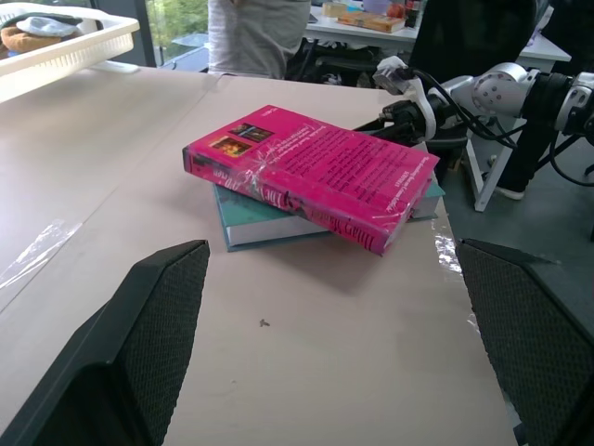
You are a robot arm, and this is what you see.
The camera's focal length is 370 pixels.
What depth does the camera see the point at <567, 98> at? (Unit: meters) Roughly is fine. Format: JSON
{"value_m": 0.38}

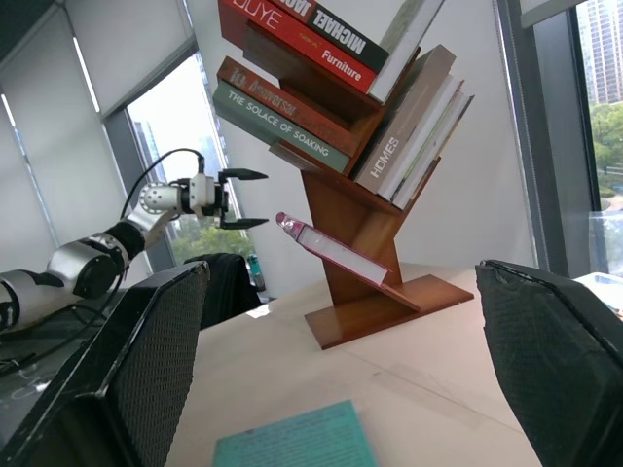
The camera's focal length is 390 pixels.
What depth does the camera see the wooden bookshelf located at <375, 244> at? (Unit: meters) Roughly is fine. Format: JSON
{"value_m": 0.64}

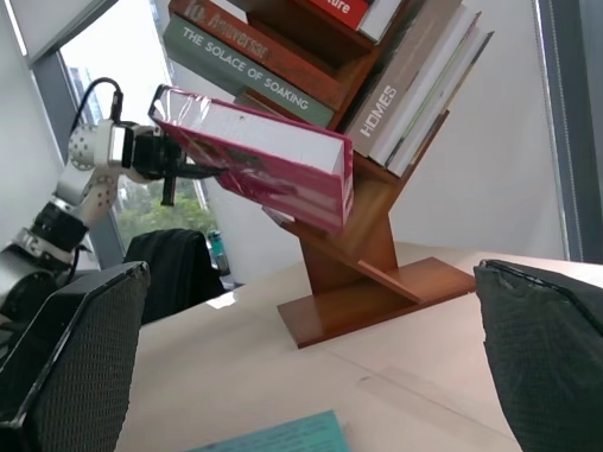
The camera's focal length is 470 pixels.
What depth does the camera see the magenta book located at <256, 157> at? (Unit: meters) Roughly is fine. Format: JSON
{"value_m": 0.40}

